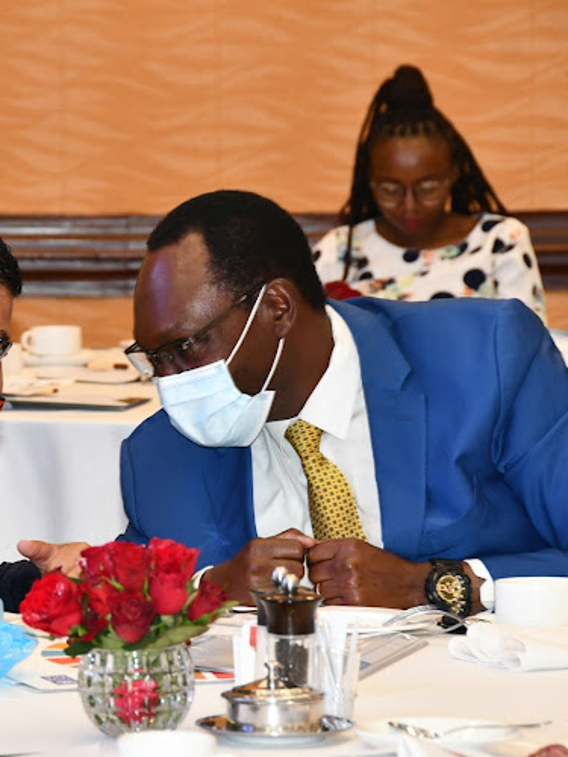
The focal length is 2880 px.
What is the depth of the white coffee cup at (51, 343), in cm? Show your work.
Endpoints: (19, 341), (82, 341)
True span ~ 13.4 cm
Apparent span = 82 - 19 = 63 px
Depth = focal length * true span / apparent span = 2880 * 13.4 / 63 = 612.6 cm
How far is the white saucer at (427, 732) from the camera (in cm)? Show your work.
Endpoints: (358, 729), (516, 732)
True span ~ 13.5 cm
Apparent span = sqrt((516 - 358)**2 + (732 - 729)**2) = 158 px
Depth = focal length * true span / apparent span = 2880 * 13.5 / 158 = 246.1 cm
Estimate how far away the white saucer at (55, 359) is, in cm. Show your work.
Endpoints: (23, 358), (89, 358)
True span ~ 14.1 cm
Apparent span = 89 - 23 = 66 px
Depth = focal length * true span / apparent span = 2880 * 14.1 / 66 = 615.3 cm
